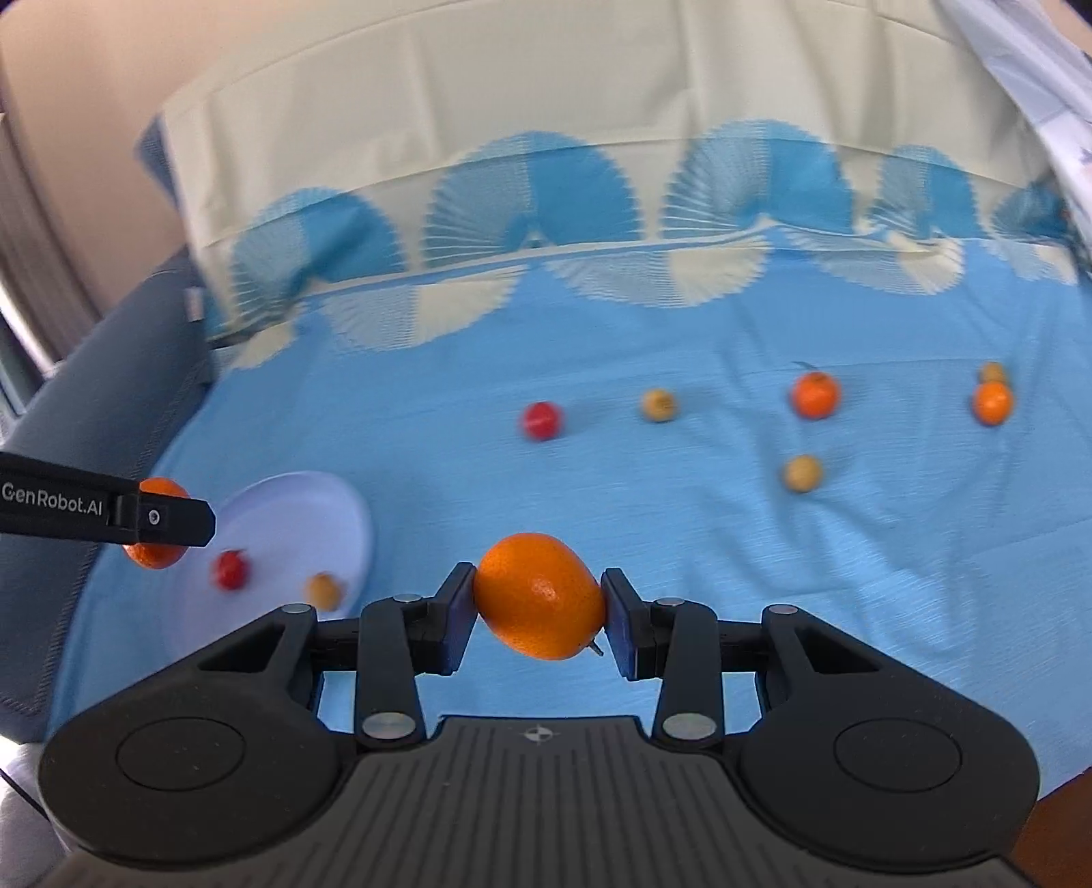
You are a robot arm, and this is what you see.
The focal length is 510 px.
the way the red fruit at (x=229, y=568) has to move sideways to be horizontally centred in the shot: right.
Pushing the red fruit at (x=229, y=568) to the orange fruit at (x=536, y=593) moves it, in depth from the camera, closer
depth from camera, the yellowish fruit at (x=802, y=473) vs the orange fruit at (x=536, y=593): farther
